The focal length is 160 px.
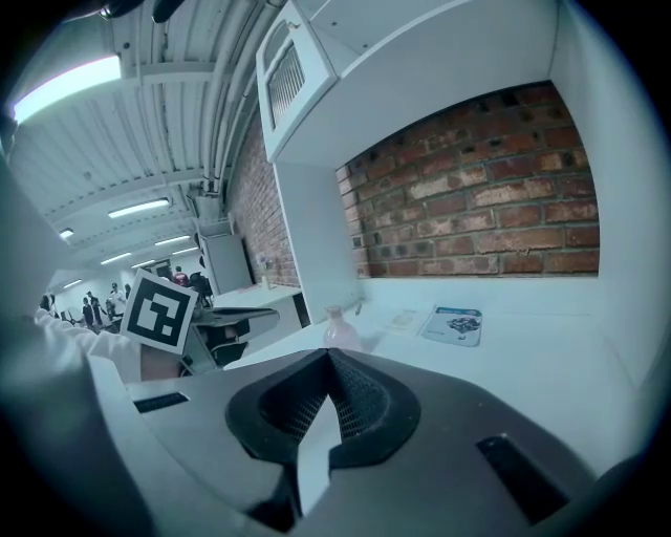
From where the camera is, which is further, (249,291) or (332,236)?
(249,291)

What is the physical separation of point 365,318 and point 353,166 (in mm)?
554

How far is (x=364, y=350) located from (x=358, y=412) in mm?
260

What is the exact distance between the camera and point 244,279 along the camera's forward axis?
6.937 ft

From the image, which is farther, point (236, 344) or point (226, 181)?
point (226, 181)

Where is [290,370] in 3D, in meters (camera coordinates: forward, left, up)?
(0.074, 0.023, -0.054)

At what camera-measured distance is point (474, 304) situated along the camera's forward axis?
309mm

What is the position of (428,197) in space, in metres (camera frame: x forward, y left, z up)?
(0.402, -0.275, 0.208)

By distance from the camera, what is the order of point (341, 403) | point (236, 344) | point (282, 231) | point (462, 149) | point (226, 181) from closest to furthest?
point (341, 403) < point (236, 344) < point (462, 149) < point (282, 231) < point (226, 181)

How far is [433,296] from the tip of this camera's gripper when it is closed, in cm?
39.6

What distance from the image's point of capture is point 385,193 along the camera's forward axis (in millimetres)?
497

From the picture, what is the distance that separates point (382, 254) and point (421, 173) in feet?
0.997

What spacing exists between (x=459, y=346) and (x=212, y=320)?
0.388m

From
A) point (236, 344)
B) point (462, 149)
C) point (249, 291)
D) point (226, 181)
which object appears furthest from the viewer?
point (226, 181)

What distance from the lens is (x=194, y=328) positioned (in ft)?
0.399

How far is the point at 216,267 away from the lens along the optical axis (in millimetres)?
1867

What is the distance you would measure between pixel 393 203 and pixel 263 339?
1.000 metres

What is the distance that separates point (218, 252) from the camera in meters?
1.886

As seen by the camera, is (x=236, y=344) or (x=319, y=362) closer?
(x=319, y=362)

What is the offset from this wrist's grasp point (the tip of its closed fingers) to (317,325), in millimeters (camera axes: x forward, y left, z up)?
(353, 45, -119)

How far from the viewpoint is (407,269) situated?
51.4 cm

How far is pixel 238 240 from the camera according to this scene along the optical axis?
206.5 centimetres

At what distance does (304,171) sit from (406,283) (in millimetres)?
470

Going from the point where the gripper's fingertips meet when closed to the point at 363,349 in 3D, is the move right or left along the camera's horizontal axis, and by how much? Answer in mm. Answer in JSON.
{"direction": "right", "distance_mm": 68}

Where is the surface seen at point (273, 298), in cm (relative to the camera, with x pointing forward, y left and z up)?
(100.2, 40.6, -19.8)

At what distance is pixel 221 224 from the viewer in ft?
7.925

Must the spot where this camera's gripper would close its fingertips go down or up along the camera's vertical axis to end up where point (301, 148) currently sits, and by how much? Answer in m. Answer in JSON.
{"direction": "up", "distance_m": 0.381}
